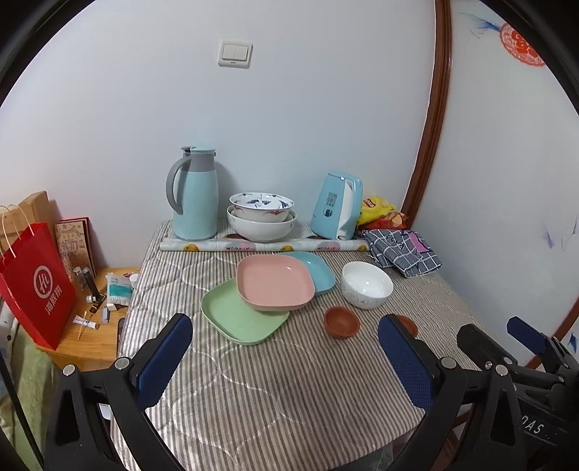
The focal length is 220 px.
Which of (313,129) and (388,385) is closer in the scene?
(388,385)

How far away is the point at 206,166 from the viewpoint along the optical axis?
49.3cm

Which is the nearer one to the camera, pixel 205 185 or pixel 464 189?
pixel 205 185

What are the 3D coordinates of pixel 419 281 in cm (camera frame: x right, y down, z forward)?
(41.1, 9.1, 59.1)

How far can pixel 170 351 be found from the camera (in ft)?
0.266

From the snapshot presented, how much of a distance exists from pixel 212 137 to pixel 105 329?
0.620m

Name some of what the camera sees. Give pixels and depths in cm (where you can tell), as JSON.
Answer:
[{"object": "rolled sheet", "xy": [263, 247], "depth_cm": 56.8}, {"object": "low wooden stand", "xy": [94, 341]}, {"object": "striped tablecloth", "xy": [274, 398], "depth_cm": 27.1}]

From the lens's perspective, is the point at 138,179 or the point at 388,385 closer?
the point at 388,385

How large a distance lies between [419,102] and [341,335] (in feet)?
3.046

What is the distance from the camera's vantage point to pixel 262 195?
68.2cm

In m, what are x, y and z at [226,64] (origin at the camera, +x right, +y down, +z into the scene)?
(-0.164, -0.516, 0.433)

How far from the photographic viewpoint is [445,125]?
2.096 feet

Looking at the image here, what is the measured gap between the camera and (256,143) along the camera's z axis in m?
0.601

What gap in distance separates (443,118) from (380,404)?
1019 mm

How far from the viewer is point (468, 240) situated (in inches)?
24.17

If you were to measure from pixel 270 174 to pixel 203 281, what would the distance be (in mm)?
397

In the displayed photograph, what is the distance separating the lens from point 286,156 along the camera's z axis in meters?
0.650

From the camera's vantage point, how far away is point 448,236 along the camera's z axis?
2.329ft
